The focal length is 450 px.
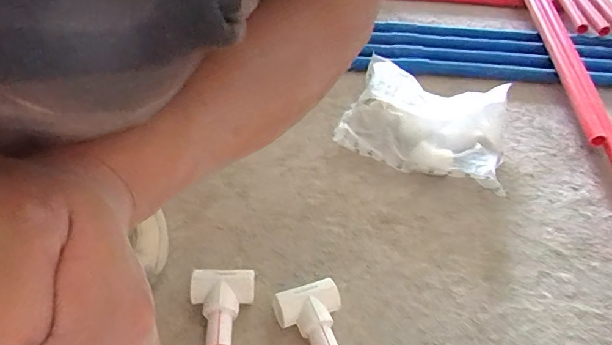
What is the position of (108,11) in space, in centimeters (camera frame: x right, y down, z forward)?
(-3.9, -3.2, 9.0)

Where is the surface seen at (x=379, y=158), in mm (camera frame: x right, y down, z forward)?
(85, -17, 523)

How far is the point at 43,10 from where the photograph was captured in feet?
0.28

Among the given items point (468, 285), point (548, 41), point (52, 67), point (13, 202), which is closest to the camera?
point (52, 67)

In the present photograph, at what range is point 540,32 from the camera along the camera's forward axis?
77.4 cm

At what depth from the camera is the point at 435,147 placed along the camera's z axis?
53.4 centimetres

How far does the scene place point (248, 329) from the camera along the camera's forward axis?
0.39 meters

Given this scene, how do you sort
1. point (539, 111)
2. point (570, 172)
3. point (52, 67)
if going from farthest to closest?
point (539, 111)
point (570, 172)
point (52, 67)

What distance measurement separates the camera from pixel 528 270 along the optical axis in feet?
1.50

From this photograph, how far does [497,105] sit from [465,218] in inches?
7.01

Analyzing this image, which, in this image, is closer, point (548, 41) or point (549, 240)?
point (549, 240)

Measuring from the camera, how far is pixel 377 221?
48.9cm

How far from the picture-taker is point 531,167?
57.4 cm

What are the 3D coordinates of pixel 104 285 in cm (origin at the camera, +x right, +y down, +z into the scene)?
(-6.0, 3.4, 13.4)

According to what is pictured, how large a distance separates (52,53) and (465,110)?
567 millimetres

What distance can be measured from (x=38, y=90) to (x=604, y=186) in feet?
2.02

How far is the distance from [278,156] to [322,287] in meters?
0.20

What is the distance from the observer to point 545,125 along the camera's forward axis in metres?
0.63

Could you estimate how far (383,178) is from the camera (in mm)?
536

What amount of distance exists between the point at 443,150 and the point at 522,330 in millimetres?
210

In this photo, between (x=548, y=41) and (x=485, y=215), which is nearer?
(x=485, y=215)

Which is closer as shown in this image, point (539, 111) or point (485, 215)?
point (485, 215)

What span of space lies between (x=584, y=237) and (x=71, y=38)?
0.54 metres
